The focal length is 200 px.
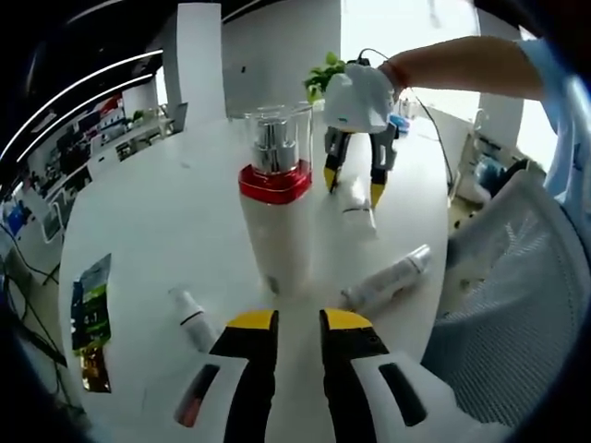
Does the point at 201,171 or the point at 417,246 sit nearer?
the point at 417,246

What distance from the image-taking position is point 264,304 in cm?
17.7

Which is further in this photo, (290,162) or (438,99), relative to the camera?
(438,99)

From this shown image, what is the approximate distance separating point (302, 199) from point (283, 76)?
298.8 cm

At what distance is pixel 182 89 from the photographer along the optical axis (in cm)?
181.5

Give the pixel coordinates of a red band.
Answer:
[275,185]

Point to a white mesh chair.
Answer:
(517, 277)

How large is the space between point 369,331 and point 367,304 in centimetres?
7.1

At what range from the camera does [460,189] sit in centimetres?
160.1

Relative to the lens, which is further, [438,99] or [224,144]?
[438,99]

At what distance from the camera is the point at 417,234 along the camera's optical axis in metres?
0.245

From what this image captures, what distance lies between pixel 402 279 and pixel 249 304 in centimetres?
15.0

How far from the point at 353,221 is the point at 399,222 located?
0.074m

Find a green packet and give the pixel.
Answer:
(90, 314)

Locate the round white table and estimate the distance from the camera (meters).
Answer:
(148, 212), 0.294 meters

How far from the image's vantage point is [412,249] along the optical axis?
0.225 metres

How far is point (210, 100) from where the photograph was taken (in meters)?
2.188

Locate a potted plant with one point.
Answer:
(328, 74)

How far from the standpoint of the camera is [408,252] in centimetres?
22.1

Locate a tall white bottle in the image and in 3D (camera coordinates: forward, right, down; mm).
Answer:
(274, 232), at (123, -15, 7)

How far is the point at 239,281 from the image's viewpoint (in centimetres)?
19.5

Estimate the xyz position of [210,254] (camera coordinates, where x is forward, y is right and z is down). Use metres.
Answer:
(0.224, -0.111, 0.041)

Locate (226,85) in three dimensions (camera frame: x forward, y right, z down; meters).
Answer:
(2.416, -1.156, -2.170)
